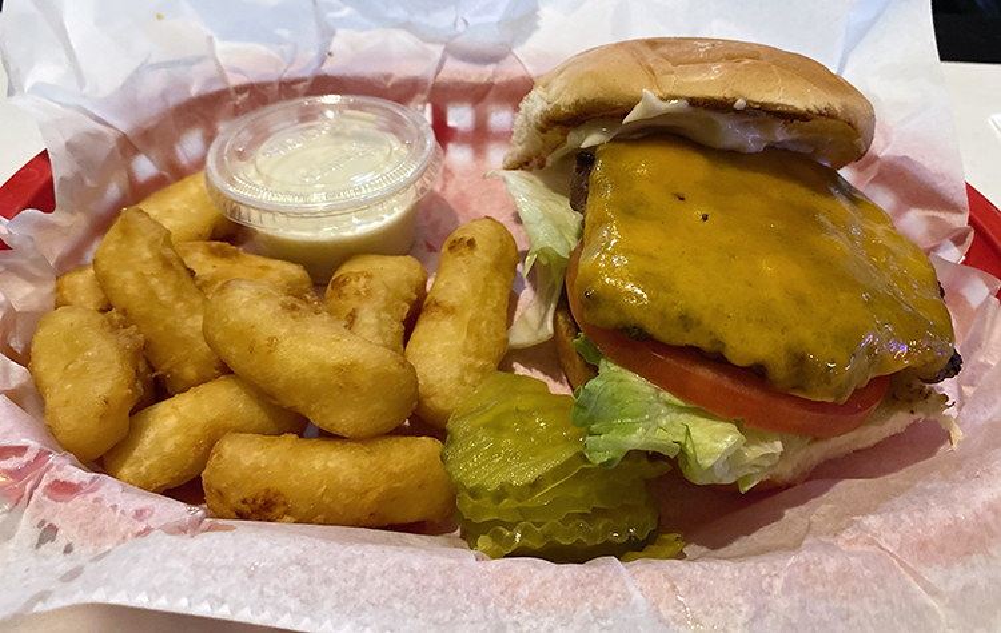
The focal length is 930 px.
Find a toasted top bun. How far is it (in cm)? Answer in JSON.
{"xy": [701, 86], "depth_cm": 25.4}
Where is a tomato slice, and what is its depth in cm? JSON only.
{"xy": [726, 383], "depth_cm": 22.5}
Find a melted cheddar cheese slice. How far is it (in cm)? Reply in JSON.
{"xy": [756, 267], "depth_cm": 22.7}
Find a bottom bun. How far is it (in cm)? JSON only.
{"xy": [818, 452], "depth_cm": 24.9}
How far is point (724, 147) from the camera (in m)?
0.263
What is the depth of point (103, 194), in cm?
30.8
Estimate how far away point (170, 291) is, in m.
0.251
